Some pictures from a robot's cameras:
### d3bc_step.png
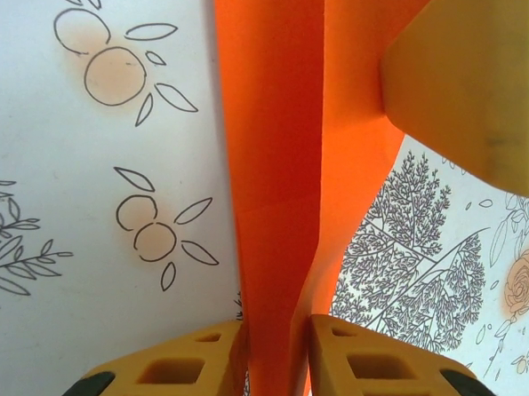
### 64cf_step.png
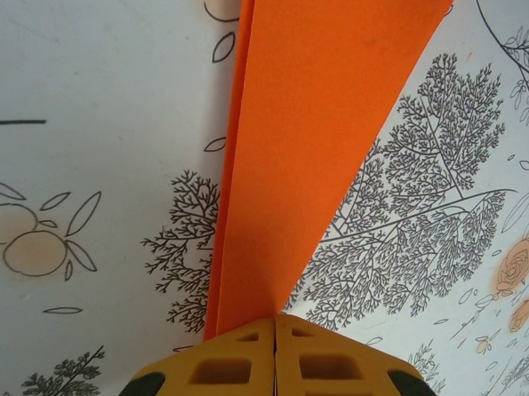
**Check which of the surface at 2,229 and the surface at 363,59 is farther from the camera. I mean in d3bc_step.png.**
surface at 363,59

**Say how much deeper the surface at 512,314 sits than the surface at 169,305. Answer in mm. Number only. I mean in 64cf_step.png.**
86

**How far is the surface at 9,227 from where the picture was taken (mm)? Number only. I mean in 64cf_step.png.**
64

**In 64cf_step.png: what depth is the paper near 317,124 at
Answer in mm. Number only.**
84

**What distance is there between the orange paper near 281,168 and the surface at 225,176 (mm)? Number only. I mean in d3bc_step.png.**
14

